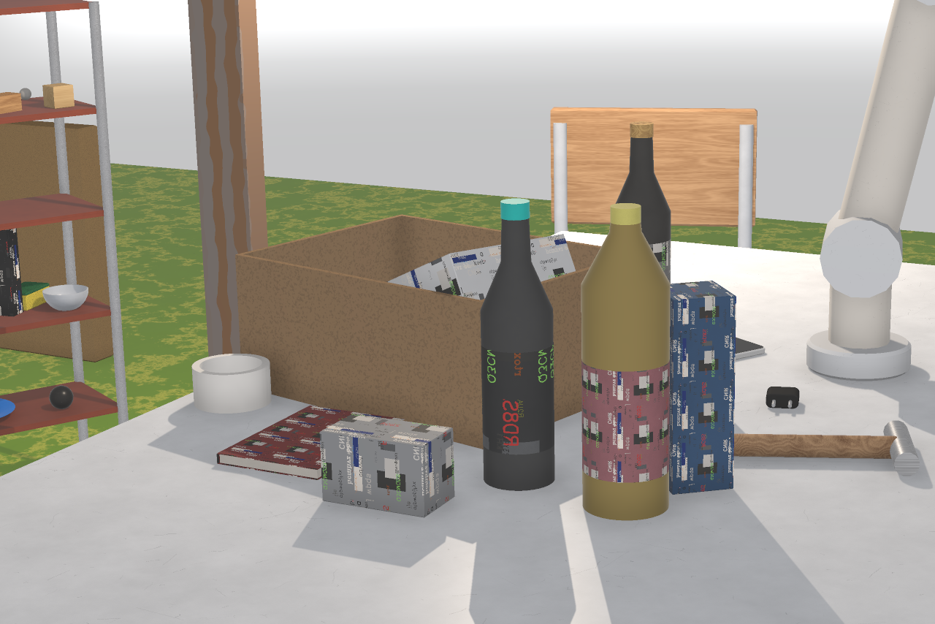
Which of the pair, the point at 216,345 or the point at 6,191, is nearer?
the point at 216,345

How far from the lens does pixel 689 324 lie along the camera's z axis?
188.7 cm

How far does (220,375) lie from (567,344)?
16.36 inches

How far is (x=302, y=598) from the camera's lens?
169.1 centimetres

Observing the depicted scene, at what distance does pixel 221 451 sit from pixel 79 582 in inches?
13.69

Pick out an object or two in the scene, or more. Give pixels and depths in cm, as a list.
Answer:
- bottle [517, 364]: 191.7 cm
- plug [782, 397]: 220.1 cm

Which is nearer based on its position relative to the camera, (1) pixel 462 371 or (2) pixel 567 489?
(2) pixel 567 489

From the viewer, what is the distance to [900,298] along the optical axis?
2698 millimetres

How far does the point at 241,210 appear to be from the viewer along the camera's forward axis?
343.5cm

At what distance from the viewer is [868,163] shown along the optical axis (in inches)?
89.16

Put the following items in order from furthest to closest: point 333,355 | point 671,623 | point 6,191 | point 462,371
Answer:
point 6,191, point 333,355, point 462,371, point 671,623

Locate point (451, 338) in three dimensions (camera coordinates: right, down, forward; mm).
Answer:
(-18, 30, 2082)

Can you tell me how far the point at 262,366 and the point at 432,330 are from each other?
263 millimetres

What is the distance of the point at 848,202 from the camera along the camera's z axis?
229.3cm

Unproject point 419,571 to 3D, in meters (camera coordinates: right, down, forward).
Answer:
(-0.045, 0.243, 1.745)

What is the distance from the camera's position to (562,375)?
217.3 centimetres

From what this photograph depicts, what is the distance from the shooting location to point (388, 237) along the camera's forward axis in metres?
2.491

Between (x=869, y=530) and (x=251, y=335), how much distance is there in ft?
2.757
